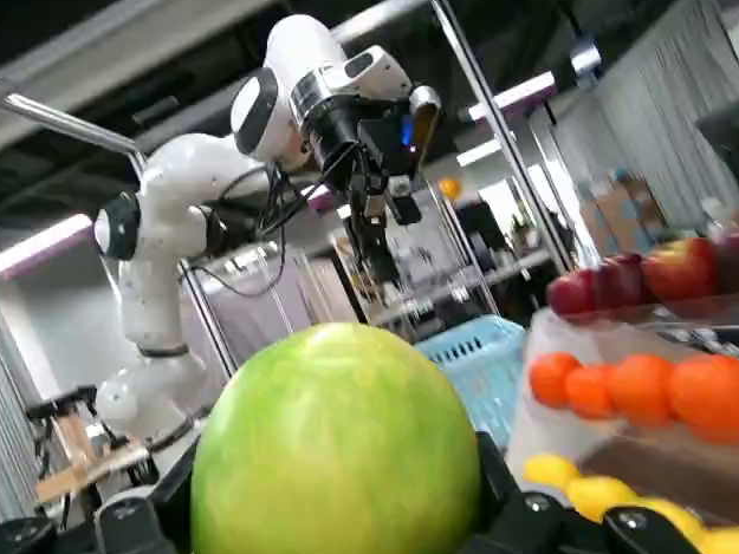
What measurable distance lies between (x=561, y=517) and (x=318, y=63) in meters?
0.466

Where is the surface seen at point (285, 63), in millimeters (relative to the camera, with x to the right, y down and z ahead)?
(-89, -227, 483)

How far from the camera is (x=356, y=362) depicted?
114mm

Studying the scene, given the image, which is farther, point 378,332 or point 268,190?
point 268,190

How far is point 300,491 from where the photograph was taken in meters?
0.095

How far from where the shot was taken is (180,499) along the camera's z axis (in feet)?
0.361

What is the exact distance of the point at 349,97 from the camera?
0.440m

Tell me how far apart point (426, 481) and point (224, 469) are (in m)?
0.045

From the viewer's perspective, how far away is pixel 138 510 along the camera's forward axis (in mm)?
98

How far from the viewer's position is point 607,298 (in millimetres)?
537

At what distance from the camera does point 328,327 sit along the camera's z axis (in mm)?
130

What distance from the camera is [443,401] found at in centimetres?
11.9

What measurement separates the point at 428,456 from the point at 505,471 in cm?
2.3

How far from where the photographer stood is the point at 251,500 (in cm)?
9.7

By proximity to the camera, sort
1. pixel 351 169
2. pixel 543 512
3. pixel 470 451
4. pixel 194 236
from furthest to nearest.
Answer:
pixel 194 236 → pixel 351 169 → pixel 470 451 → pixel 543 512

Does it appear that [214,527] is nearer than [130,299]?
Yes

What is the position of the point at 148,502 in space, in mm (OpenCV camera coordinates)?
(-50, 51, 102)

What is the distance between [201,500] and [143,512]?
0.039 feet

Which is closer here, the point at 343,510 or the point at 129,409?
the point at 343,510

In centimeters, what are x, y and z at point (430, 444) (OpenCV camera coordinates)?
(1.4, 3.9, 10.7)

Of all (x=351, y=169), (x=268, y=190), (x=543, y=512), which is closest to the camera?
(x=543, y=512)

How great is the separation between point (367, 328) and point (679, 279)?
0.459 m

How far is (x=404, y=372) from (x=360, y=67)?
39.1 cm
